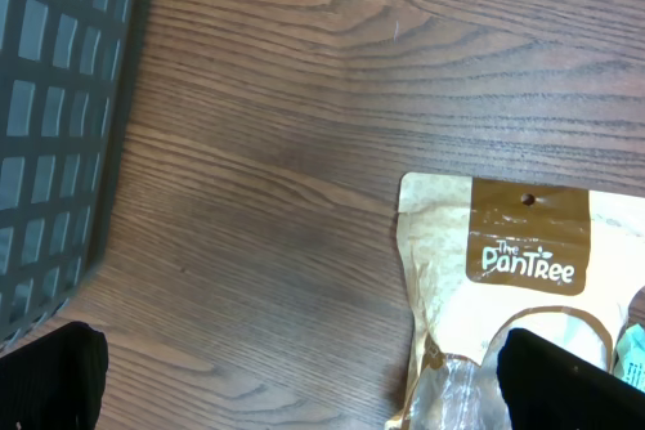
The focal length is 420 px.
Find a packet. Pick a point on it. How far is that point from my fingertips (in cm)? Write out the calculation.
Where the fingertips would meet: pixel (294, 347), depth ≈ 9.5 cm
Packet: pixel (532, 256), depth ≈ 24.6 cm
Ahead = object depth - fingertip depth = 24.6 - 9.5 = 15.1 cm
Right of the fingertips ≈ 13.9 cm
Down from the fingertips ≈ 0.0 cm
Total distance = sqrt(ahead^2 + right^2 + down^2) = sqrt(15.1^2 + 13.9^2 + 0.0^2) = 20.5 cm
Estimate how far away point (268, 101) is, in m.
0.29
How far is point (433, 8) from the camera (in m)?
0.27
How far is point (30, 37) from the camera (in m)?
0.19
